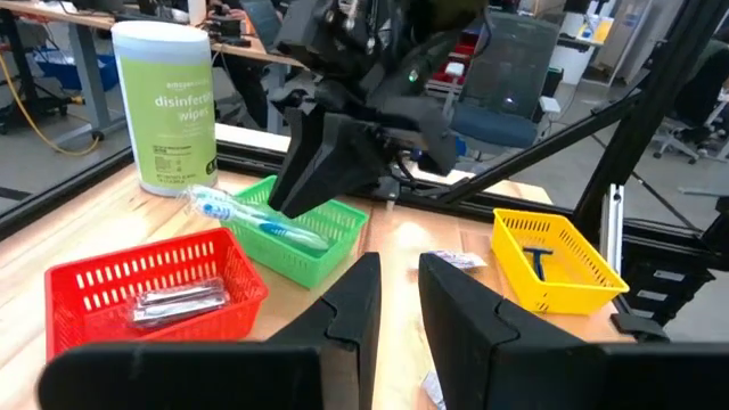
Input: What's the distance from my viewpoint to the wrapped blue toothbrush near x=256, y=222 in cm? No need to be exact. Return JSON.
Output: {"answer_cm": 41}
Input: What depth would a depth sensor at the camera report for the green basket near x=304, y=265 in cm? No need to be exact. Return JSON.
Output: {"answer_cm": 39}
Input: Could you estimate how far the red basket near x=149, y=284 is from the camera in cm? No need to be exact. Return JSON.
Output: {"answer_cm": 36}
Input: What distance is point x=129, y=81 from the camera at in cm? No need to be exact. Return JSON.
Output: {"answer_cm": 44}
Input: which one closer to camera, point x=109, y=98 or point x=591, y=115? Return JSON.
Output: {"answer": "point x=591, y=115"}
